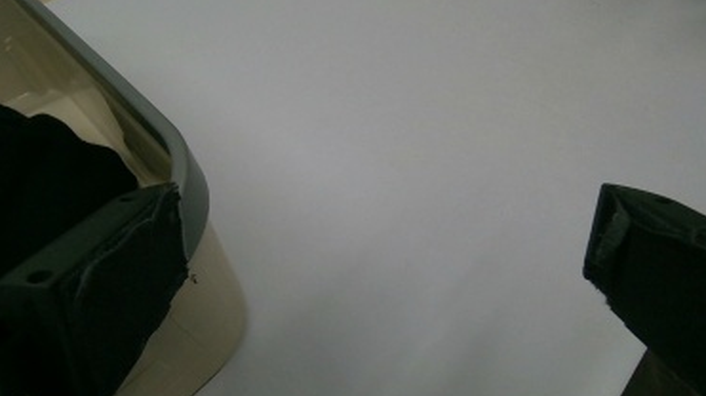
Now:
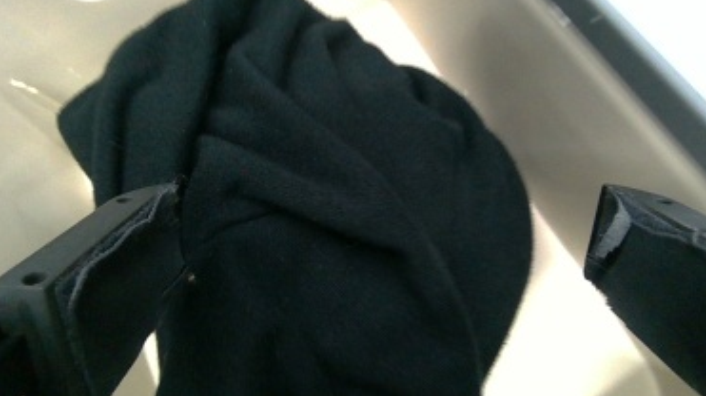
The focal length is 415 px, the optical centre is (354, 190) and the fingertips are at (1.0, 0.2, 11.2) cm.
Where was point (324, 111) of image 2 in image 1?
out of view
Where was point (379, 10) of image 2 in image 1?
[62, 102]
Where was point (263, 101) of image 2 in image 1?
out of view
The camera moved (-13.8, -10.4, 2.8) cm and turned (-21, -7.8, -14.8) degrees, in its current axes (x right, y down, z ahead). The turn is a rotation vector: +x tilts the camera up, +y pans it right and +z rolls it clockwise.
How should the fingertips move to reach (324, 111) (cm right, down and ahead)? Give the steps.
In image 1: out of view, so can't triangulate
Depth by eye ~ 13.0 cm
Right of the camera = (x - centre x) * depth / focal length = (324 - 354) * 13.0 / 415 = -0.9 cm
Down from the camera = (y - centre y) * depth / focal length = (111 - 190) * 13.0 / 415 = -2.5 cm
From the fingertips = (right, down, depth) - fingertips = (-0.9, -2.5, 13.0) - (1.0, 0.2, 11.2) = (-1.9, -2.7, 1.8) cm
If I closed now, would that point be between the fingertips? no
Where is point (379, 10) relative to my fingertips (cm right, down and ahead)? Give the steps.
In image 1: (62, 102)
Lens distortion: small
With the camera's turn undone = (62, 102) rotated by (21, 7.8, 14.8) degrees = (148, -140)
Parallax in x = 148 - 379 = -231 px
Pixels from centre = 148 - 354 = -206 px
Depth = (focal length * move right - pixels from centre * move ahead) / parallax = (415 * (-13.8) - (-206) * 2.8) / (-231) = (-5727 - (-576.8)) / (-231) = -5150.2 / (-231) = 22.3 cm
Right of the camera = (x - centre x) * depth / focal length = (379 - 354) * 22.3 / 415 = 1.3 cm
Down from the camera = (y - centre y) * depth / focal length = (10 - 190) * 22.3 / 415 = -9.7 cm
From the fingertips = (right, down, depth) - fingertips = (1.3, -9.7, 22.3) - (1.0, 0.2, 11.2) = (0.3, -9.9, 11.1) cm
If I closed now, would that point be between the fingertips? no
